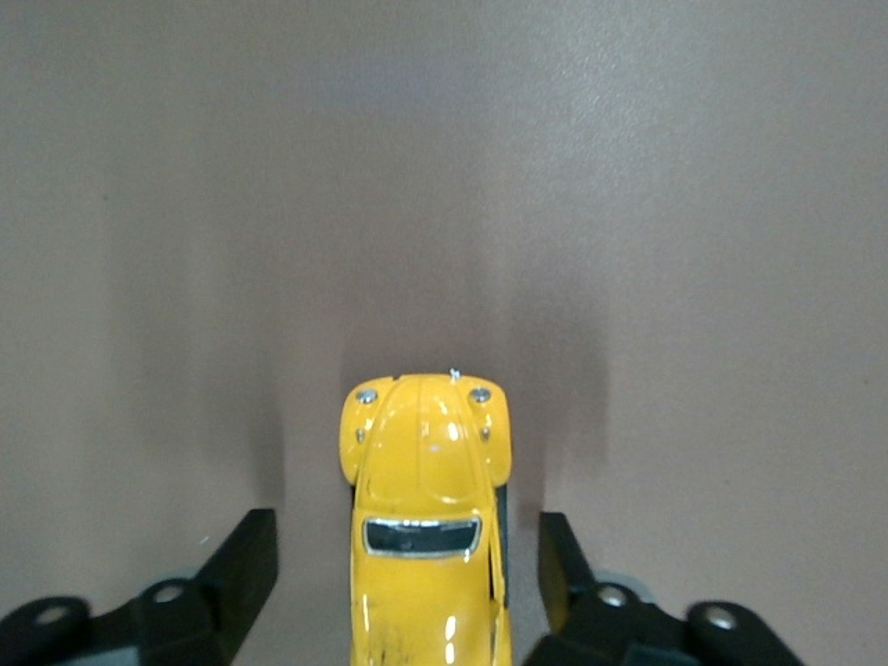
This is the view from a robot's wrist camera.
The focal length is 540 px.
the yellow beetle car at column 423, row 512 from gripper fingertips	39 millimetres
